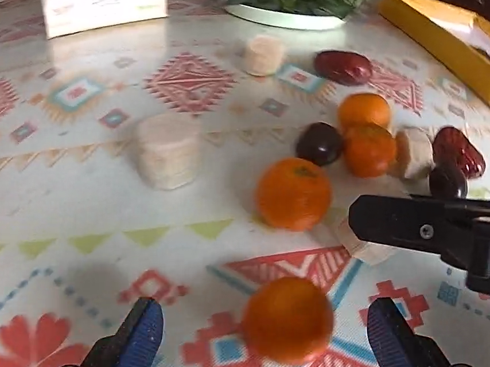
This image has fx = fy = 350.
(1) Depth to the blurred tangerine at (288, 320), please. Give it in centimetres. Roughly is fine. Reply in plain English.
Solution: Seen from the camera, the blurred tangerine at (288, 320) lies at a depth of 12 centimetres.
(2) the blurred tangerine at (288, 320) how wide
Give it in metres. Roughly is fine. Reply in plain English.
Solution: For the blurred tangerine at (288, 320), the width is 0.03 metres.
